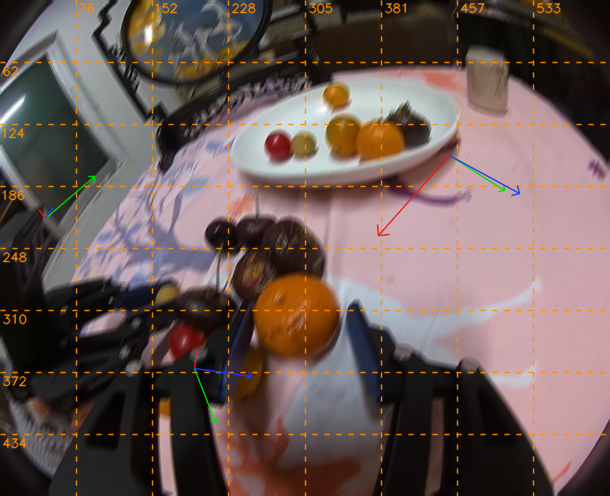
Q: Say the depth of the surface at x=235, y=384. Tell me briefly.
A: It's roughly 78 mm from the lens.
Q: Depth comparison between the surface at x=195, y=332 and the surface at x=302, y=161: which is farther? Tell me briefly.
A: The surface at x=302, y=161, I'd say.
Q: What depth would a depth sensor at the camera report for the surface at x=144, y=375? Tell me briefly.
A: 61 mm from the camera.
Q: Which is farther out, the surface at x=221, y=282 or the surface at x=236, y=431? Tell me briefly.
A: the surface at x=221, y=282
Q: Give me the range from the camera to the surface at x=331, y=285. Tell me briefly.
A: Roughly 140 mm.
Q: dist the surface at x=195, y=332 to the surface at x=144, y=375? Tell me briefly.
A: Close to 64 mm.
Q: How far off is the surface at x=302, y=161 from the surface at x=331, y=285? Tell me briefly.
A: That's roughly 140 mm.
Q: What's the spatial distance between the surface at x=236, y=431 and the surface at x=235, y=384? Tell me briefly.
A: Just about 58 mm.
